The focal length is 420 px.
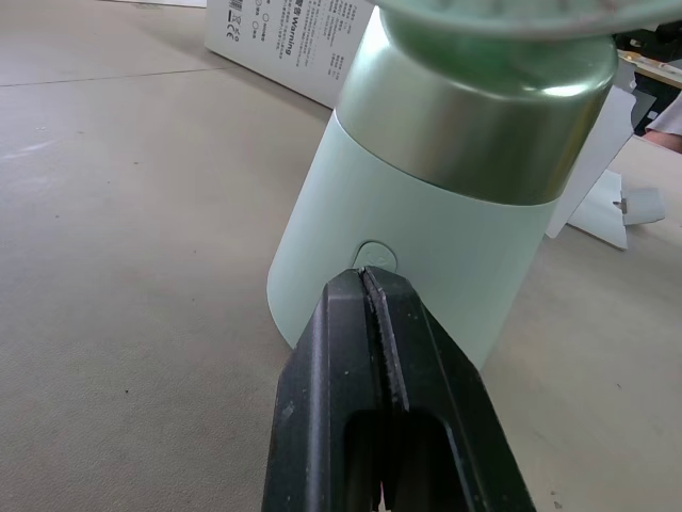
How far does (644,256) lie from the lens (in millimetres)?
251

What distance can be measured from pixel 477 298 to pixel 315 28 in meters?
0.233

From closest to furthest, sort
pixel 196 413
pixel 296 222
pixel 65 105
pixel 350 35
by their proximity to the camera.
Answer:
pixel 196 413 < pixel 296 222 < pixel 65 105 < pixel 350 35

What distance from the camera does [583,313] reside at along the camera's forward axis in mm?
183

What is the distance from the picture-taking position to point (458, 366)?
6.6 centimetres

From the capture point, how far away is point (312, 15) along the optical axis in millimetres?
270

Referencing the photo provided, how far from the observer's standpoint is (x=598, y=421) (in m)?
0.134

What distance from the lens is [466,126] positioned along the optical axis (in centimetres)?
8.9

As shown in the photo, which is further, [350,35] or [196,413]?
[350,35]

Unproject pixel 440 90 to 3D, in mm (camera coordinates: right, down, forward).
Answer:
(21, -34, 87)

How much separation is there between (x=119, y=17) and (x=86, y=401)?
33.1 centimetres

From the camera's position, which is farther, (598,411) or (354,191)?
(598,411)

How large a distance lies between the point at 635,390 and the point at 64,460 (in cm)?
17.8

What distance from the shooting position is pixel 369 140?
100 mm

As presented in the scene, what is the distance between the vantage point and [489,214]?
0.324ft

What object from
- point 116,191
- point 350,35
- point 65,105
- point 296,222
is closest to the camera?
point 296,222

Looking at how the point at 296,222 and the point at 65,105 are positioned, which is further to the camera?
the point at 65,105

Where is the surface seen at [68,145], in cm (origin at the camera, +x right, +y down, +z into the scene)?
(-11.3, -4.4, 17.2)

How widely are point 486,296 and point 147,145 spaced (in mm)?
160

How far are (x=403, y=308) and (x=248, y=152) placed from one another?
0.155 meters

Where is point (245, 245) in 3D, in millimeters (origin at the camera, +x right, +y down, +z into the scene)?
(-35, -3, 153)

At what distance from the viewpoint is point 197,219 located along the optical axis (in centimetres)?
15.8

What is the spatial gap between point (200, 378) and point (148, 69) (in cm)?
22.7
